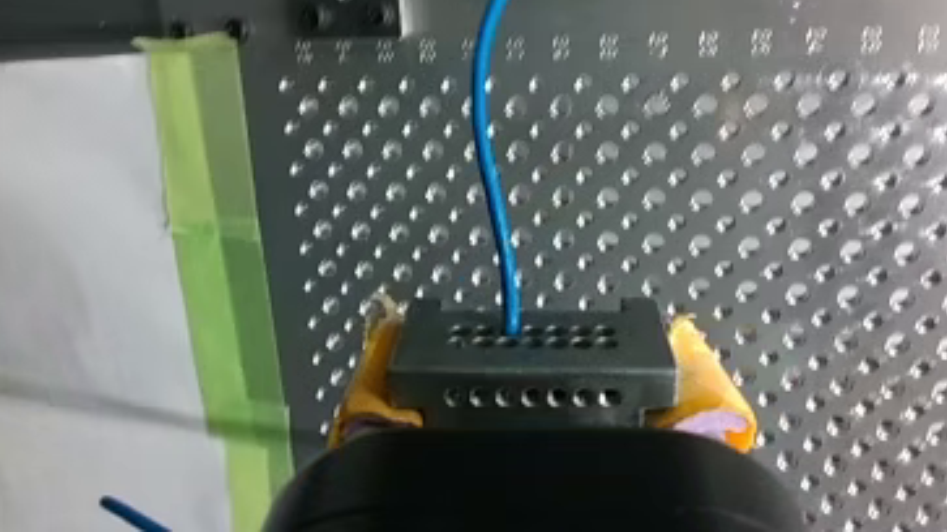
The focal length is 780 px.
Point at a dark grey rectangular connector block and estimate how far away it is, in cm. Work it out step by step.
Position in the image: (583, 371)
Opposite edges: (392, 363), (674, 363)
Apparent size = 674 - 392 = 282 px
True size: about 4.2 cm
Distance from the camera = focal length * true size / apparent size = 780 * 4.2 / 282 = 11.6 cm
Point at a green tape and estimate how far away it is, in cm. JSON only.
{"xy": [196, 63], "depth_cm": 37.4}
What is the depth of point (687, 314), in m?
0.348
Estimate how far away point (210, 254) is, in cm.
40.4
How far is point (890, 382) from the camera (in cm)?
33.6
